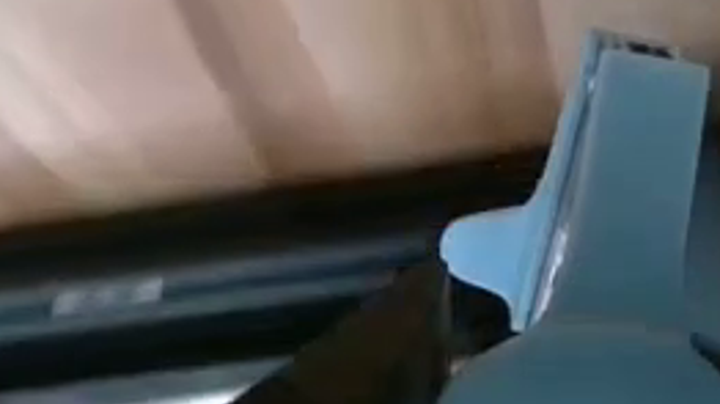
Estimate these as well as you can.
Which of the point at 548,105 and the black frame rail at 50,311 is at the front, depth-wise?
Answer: The point at 548,105 sits closer.
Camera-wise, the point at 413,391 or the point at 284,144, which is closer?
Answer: The point at 413,391 sits closer.
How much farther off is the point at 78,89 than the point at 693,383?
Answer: The point at 78,89 sits 10.1 cm further back.
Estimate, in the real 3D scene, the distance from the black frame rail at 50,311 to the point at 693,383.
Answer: ~18.6 cm
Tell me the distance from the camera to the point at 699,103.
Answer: About 9.5 cm.
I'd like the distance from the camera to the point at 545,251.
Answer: Somewhere near 11.1 cm.
